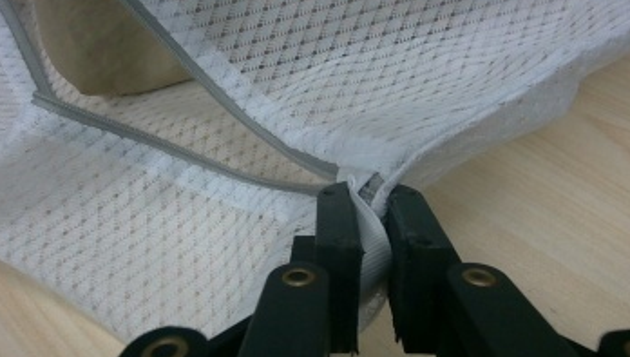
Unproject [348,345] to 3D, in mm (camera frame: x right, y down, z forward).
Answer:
(7, 33, 77)

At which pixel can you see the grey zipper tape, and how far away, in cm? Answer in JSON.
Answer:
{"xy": [176, 151], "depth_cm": 17.8}

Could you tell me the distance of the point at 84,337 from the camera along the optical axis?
6.01 inches

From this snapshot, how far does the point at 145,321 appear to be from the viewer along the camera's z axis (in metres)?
0.145

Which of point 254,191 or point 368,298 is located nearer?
point 368,298

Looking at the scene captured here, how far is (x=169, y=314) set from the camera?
0.146 meters

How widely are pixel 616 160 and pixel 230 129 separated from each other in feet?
0.544

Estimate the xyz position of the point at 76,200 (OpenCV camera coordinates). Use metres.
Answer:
(-0.104, 0.010, 0.176)

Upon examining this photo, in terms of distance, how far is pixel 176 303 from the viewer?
5.89 inches

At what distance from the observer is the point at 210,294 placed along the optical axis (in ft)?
0.494

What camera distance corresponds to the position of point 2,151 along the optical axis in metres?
0.184

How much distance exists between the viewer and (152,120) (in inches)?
7.43

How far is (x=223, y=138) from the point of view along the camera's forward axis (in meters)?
0.179

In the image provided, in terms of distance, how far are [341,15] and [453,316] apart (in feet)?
0.432

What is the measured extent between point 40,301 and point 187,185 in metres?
0.073

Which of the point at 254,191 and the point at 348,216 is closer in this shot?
the point at 348,216

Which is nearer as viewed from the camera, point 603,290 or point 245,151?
point 603,290

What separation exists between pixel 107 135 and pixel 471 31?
0.168 metres
